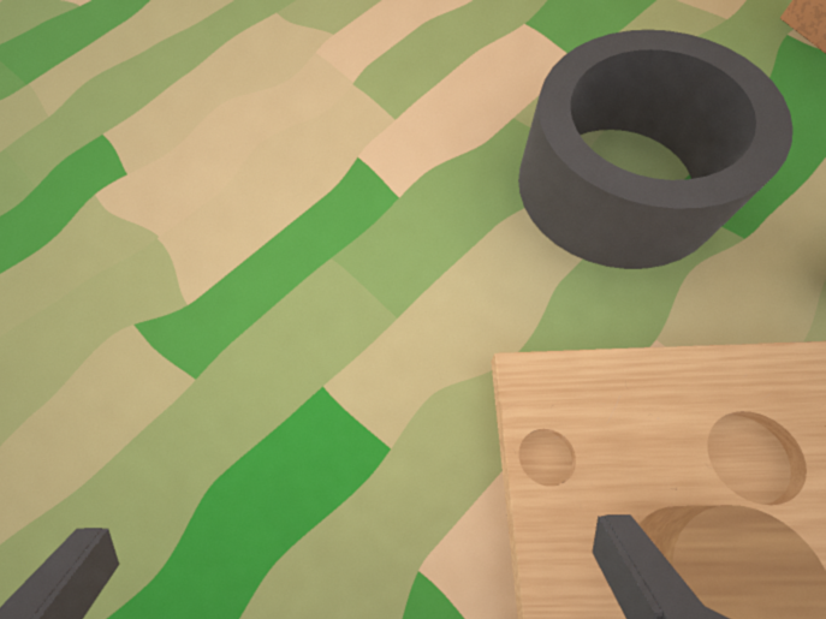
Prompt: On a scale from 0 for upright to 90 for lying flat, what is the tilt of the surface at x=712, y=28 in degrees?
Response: 90

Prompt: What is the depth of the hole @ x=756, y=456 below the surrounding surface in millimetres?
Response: 8

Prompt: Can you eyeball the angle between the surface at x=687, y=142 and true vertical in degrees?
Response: 0

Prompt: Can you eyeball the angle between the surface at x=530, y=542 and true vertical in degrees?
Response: 90

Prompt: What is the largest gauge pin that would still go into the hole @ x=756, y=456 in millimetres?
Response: 35

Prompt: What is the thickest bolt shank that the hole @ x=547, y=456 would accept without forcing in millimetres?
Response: 22

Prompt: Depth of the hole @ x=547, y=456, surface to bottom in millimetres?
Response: 5

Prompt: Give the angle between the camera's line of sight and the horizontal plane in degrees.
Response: 66

